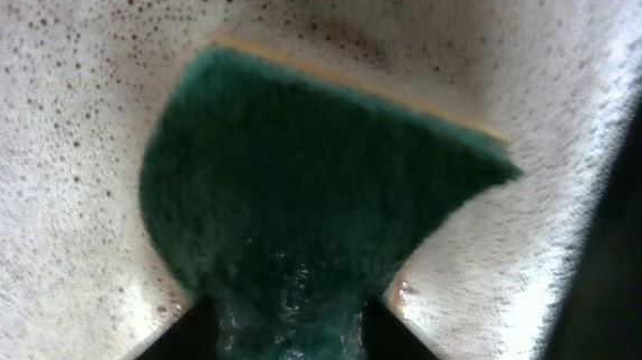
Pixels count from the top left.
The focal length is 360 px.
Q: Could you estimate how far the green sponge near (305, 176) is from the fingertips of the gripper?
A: 3.9 cm
